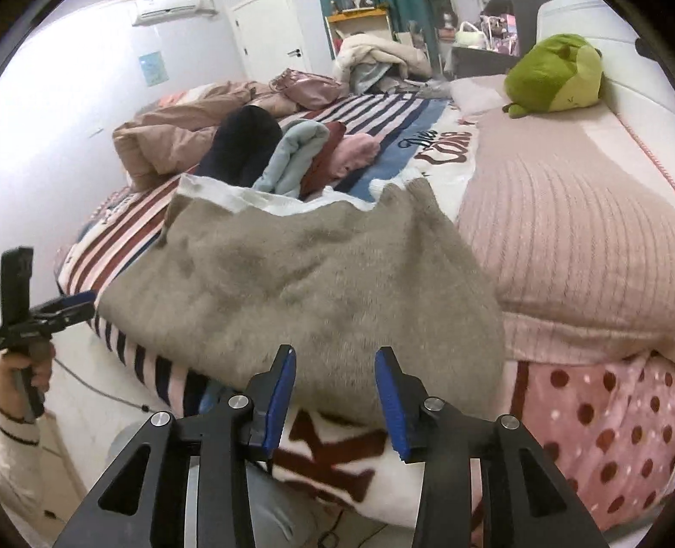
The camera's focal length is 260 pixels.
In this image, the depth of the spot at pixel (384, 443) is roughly 6.2 inches.
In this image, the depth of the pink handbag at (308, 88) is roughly 36.1 inches.
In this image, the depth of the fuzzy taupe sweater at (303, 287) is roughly 8.1 inches.
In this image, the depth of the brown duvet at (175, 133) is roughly 26.9 inches.
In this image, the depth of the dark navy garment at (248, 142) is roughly 14.7 inches.
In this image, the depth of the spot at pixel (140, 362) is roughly 10.0 inches.
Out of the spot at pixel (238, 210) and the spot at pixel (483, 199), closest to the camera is the spot at pixel (483, 199).
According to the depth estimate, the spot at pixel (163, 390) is 9.1 inches from the camera.
